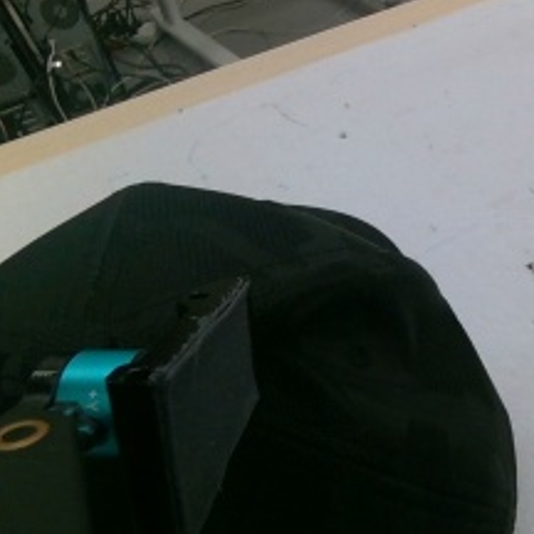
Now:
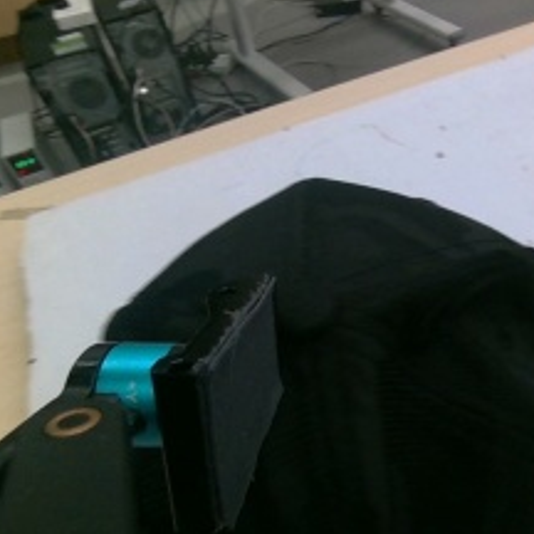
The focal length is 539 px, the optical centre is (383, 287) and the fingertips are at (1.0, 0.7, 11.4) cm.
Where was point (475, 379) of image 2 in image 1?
[318, 405]
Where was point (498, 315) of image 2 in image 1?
[348, 330]
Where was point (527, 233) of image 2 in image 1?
[430, 218]
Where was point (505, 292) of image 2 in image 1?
[354, 306]
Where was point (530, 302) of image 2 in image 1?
[388, 313]
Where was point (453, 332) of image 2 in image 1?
[285, 357]
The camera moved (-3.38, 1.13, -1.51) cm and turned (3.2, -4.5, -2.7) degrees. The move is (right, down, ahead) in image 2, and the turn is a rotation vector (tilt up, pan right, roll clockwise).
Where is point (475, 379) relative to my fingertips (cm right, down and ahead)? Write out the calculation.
Same point in image 1: (318, 405)
Lens distortion: small
Corrected for the turn = (318, 405) rotated by (-3.2, 4.5, 2.7) degrees = (354, 434)
Shift in x = 354 - 475 = -121 px
Pixels from centre = 354 - 383 = -29 px
Depth = (focal length · move right - pixels from centre · move ahead) / shift = (539 · (-3.38) - (-29) · (-1.51)) / (-121) = (-1821.82 - 43.79) / (-121) = -1865.61 / (-121) = 15.4 cm
Right of the camera = (x - centre x) · depth / focal length = (475 - 383) · 15.4 / 539 = 2.6 cm
Down from the camera = (y - centre y) · depth / focal length = (379 - 287) · 15.4 / 539 = 2.6 cm
From the fingertips = (right, down, depth) - fingertips = (2.6, 2.6, 15.4) - (1.0, 0.7, 11.4) = (1.6, 1.9, 4.0) cm
Would closing now pinch that exact spot? no
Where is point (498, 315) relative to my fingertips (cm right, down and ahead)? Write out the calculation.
Same point in image 1: (348, 330)
Lens distortion: small
Corrected for the turn = (348, 330) rotated by (-3.2, 4.5, 2.7) degrees = (388, 360)
Shift in x = 388 - 498 = -110 px
Pixels from centre = 388 - 383 = 5 px
Depth = (focal length · move right - pixels from centre · move ahead) / shift = (539 · (-3.38) - 5 · (-1.51)) / (-110) = (-1821.82 - (-7.55)) / (-110) = -1814.27 / (-110) = 16.5 cm
Right of the camera = (x - centre x) · depth / focal length = (498 - 383) · 16.5 / 539 = 3.5 cm
Down from the camera = (y - centre y) · depth / focal length = (315 - 287) · 16.5 / 539 = 0.9 cm
From the fingertips = (right, down, depth) - fingertips = (3.5, 0.9, 16.5) - (1.0, 0.7, 11.4) = (2.5, 0.2, 5.1) cm
Would closing now pinch that exact spot? no
